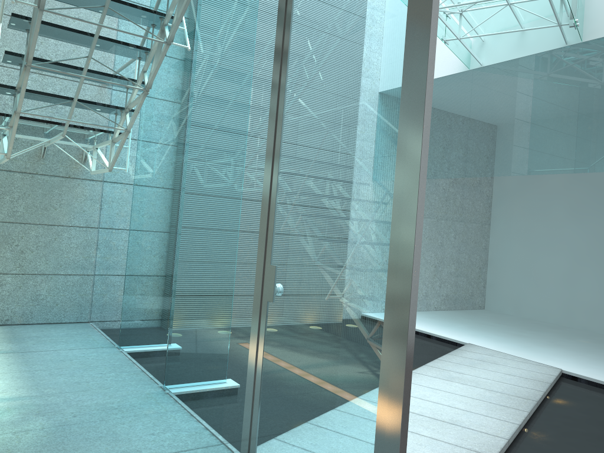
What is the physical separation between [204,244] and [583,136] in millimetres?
3252

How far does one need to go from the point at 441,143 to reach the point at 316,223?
3.91 meters

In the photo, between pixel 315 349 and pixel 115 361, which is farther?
pixel 115 361

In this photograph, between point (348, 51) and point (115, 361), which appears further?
point (115, 361)

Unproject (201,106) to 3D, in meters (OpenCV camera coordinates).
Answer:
(-0.54, -0.55, 2.80)

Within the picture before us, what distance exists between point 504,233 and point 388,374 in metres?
6.38

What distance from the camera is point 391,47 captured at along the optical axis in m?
1.58

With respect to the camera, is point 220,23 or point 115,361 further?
point 115,361

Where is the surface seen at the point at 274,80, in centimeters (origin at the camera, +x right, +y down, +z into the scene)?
(-11, -52, 214)

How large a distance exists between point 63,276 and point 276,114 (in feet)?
10.1

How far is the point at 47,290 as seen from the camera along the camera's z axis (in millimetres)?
4274

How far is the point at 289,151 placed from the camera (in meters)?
2.02

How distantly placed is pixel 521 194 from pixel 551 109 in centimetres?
292

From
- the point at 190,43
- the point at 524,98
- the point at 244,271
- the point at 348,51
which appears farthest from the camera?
the point at 524,98

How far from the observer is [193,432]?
7.73 feet

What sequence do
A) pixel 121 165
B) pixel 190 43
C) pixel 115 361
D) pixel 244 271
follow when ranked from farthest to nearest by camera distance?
pixel 121 165
pixel 115 361
pixel 190 43
pixel 244 271

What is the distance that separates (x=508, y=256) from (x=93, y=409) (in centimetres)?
609

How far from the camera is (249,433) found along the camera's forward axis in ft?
6.79

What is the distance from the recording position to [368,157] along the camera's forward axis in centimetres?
163

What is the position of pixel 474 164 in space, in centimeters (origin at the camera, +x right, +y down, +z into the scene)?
(166, -42, 504)

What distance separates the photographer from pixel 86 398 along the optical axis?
2674 millimetres

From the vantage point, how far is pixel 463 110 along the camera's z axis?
17.1 ft

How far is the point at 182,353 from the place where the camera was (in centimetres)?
272
